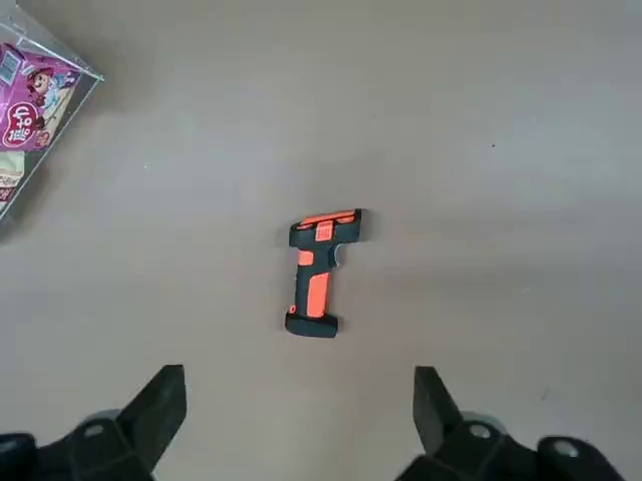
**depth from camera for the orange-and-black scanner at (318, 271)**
21.7 inches

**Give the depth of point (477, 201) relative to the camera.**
22.3 inches

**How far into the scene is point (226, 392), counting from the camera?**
24.7 inches

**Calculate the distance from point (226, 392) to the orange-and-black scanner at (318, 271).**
10.4 inches

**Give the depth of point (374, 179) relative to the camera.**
22.5 inches

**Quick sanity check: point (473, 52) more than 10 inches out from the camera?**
yes

